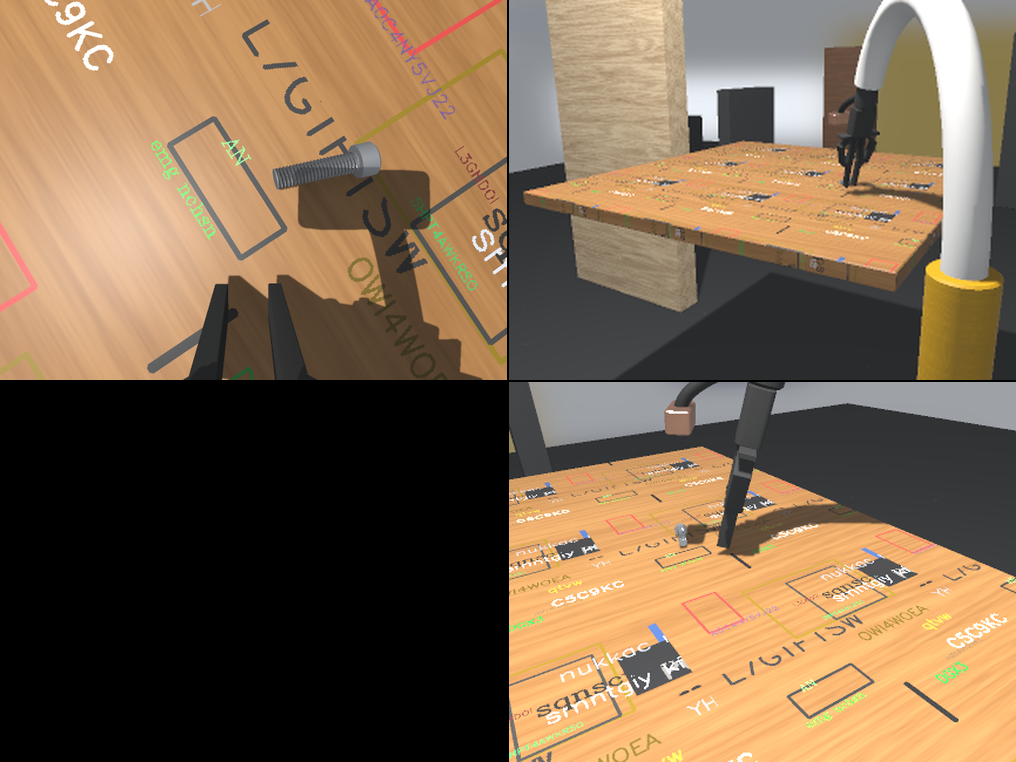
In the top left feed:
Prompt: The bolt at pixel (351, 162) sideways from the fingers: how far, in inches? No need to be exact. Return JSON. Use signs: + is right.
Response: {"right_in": 2}

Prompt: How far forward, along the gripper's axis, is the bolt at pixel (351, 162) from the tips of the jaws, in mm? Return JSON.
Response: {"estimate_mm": 19}

